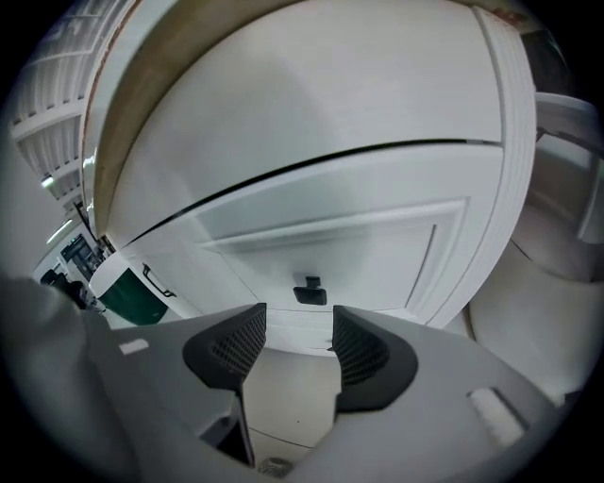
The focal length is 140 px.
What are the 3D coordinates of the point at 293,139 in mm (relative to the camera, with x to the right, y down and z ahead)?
(-5, -57, 72)

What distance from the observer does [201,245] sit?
14.7 cm

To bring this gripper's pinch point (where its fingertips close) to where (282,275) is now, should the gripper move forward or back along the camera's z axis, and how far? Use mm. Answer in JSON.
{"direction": "forward", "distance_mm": 38}

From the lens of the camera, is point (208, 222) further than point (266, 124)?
Yes

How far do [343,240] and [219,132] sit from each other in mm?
116

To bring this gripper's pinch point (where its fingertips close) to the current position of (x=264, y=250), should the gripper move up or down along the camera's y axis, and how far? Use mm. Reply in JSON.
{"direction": "up", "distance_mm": 42}

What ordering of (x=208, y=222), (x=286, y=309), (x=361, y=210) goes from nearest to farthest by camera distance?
(x=361, y=210), (x=208, y=222), (x=286, y=309)

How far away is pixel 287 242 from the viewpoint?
11.8 centimetres

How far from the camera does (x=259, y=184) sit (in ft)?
0.306

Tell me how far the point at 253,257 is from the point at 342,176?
107 mm

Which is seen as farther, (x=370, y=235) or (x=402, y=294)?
(x=402, y=294)

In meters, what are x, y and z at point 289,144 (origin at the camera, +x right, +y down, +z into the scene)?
(-0.007, -0.055, 0.074)

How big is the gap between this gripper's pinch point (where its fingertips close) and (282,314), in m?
0.115

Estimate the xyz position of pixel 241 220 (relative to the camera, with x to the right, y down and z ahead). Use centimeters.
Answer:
(-5.1, -1.5, 11.4)

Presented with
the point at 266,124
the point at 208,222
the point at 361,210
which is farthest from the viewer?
the point at 208,222

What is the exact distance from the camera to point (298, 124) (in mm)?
66

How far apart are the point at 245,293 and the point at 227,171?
0.162 metres

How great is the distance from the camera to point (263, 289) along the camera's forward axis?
0.553 feet

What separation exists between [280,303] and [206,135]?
195 millimetres

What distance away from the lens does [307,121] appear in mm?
65

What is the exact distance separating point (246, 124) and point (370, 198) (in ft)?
0.294

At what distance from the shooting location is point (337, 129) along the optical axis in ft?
0.212

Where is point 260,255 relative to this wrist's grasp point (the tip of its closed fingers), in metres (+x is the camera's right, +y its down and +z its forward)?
(-0.032, -0.037, 0.026)

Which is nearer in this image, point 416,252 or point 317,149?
point 317,149

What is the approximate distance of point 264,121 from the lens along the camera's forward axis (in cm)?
6.8

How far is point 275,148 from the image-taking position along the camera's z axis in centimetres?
7.7

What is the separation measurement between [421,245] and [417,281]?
47 millimetres
